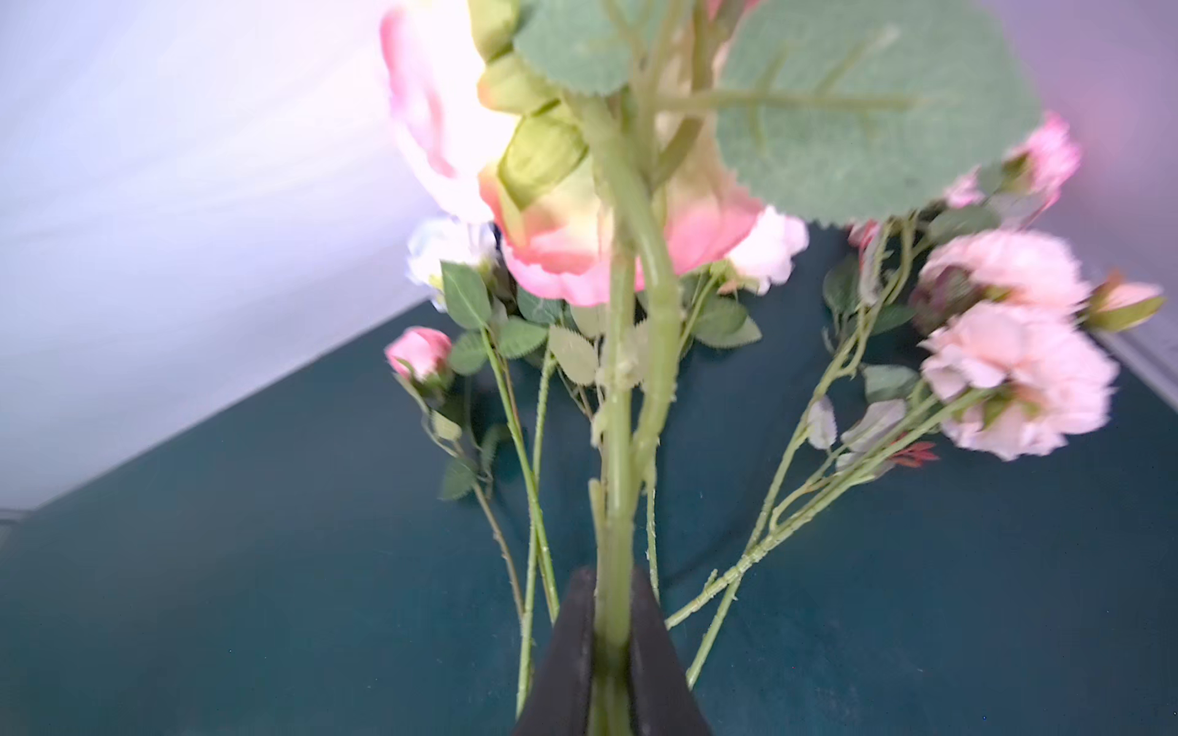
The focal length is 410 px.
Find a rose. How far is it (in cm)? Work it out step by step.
Location: (1012, 348)
Opposite edges: (1003, 458), (1027, 308)
Span in pixels = sqrt((1027 - 1003)^2 + (458 - 308)^2) = 152 px
Physical span: about 7.3 cm
Depth = focal length * physical span / span in pixels = 410 * 7.3 / 152 = 19.7 cm
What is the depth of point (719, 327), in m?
0.312
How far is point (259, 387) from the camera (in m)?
0.500
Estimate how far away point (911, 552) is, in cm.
23.0
